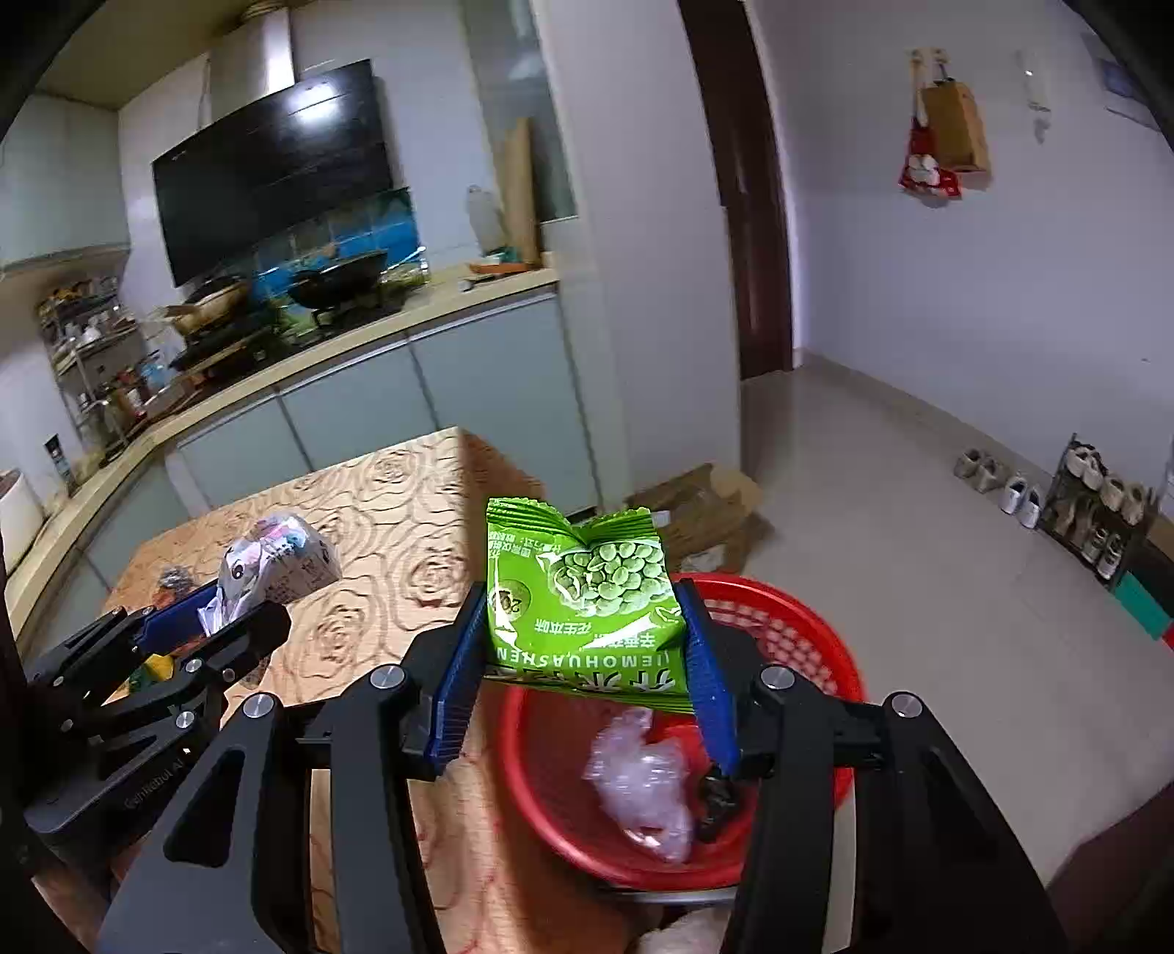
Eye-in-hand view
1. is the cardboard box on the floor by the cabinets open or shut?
the cardboard box is open with its flaps spread out.
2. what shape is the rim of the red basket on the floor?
round
3. I'm curious how wide the green pea snack bag @ (x=588, y=595) is. Use m. Just the number.
0.046
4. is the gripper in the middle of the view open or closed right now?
closed on a snack packet
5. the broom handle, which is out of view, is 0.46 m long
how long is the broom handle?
0.46 m
